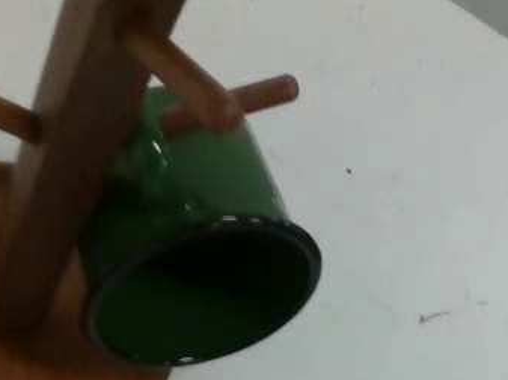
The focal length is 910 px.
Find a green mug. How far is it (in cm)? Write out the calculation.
Location: (196, 260)
Edges: (150, 363), (254, 141)
Size in the image = √((254 - 150)² + (363 - 141)²) = 245 px
Actual size ≈ 9.7 cm
Distance = focal length · actual size / size in the image = 910 · 9.7 / 245 = 36.0 cm
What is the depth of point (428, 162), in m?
0.571
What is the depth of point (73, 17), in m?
0.255
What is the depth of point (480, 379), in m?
0.491
